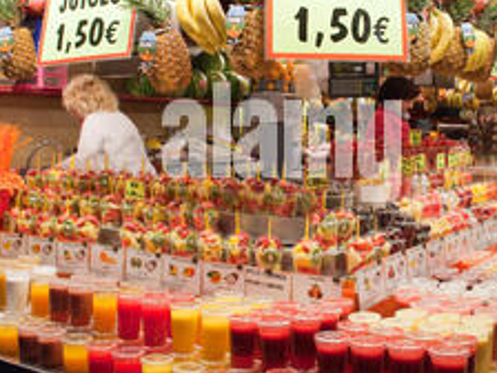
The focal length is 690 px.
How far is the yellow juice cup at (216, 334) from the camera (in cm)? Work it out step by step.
Opposite edges: (215, 307), (214, 361)
Real size ~ 17.2 cm
Size in the image = sqrt((215 - 214)**2 + (361 - 307)**2) = 54 px
Distance from the camera = focal length * real size / size in the image = 690 * 17.2 / 54 = 219.8 cm
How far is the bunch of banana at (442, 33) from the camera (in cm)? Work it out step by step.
Opposite edges: (436, 9), (435, 63)
Real size ~ 24.2 cm
Size in the image = sqrt((436 - 435)**2 + (63 - 9)**2) = 54 px
Distance from the camera = focal length * real size / size in the image = 690 * 24.2 / 54 = 309.2 cm
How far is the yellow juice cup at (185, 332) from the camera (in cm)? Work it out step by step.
Opposite edges: (185, 305), (185, 353)
Real size ~ 15.6 cm
Size in the image = 353 - 305 = 48 px
Distance from the camera = focal length * real size / size in the image = 690 * 15.6 / 48 = 224.2 cm
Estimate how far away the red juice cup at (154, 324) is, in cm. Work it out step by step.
Opposite edges: (156, 295), (156, 347)
Real size ~ 17.3 cm
Size in the image = 347 - 295 = 52 px
Distance from the camera = focal length * real size / size in the image = 690 * 17.3 / 52 = 229.6 cm
